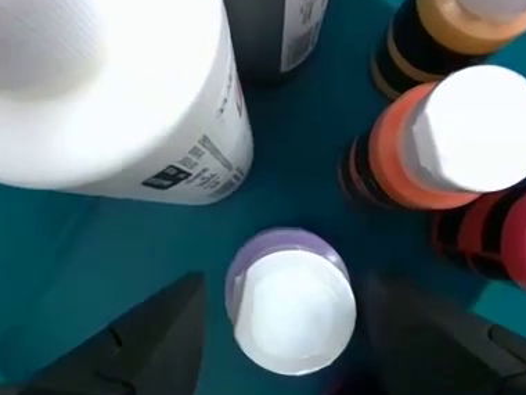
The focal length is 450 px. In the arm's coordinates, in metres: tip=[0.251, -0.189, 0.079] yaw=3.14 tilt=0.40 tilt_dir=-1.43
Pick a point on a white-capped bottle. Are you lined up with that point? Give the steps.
White-capped bottle: pixel (292, 306)
Where the gripper would land: (296, 294)
Gap right in the picture ~ -0.001 m
Gap up in the picture ~ 0.000 m
Picture right, in the arm's axes = (cos(yaw), sin(yaw)) = (cos(3.14), sin(3.14)) = (-1.000, 0.002)
Picture up, in the arm's axes = (-sin(yaw), cos(yaw)) = (-0.002, -1.000)
Move = gap right * picture right + gap up * picture up = -0.001 * (-1.000, 0.002) + 0.000 * (-0.002, -1.000) = (0.001, 0.000) m
Goal = tip + move = (0.251, -0.189) + (0.001, 0.000) = (0.252, -0.189) m
Distance to move = sqrt(0.001**2 + 0.000**2) = 0.001 m
Lined up (within 0.02 m)? 0.001 < 0.02, so yes
